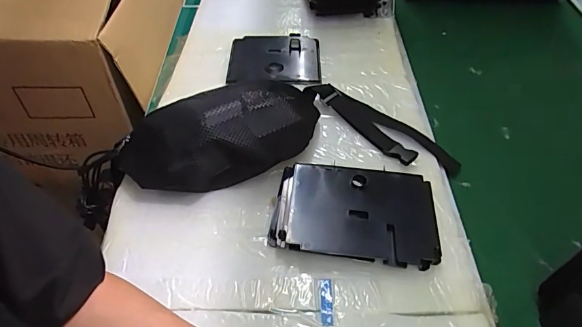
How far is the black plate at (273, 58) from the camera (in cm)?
69.4
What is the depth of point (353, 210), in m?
0.471
